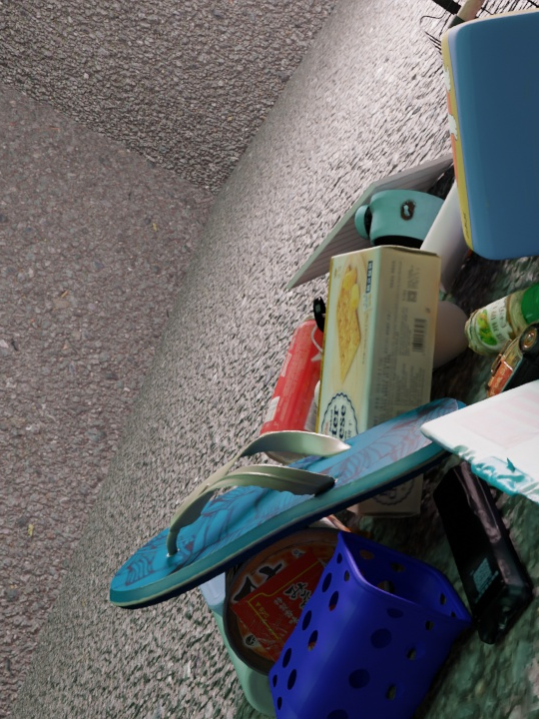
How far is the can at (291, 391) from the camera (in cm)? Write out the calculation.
Edges: (316, 321), (270, 458)
True size ≈ 16.2 cm
Apparent size = √((316 − 270)² + (458 − 321)²) = 145 px
Focal length ≈ 920 px
Depth = focal length × true size ÷ apparent size = 920 × 16.2 ÷ 145 = 102.8 cm
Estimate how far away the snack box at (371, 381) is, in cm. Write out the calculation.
Edges: (388, 246), (364, 515)
True size ≈ 22.0 cm
Apparent size = √((388 − 364)² + (515 − 246)²) = 270 px
Depth = focal length × true size ÷ apparent size = 920 × 22.0 ÷ 270 = 75.0 cm
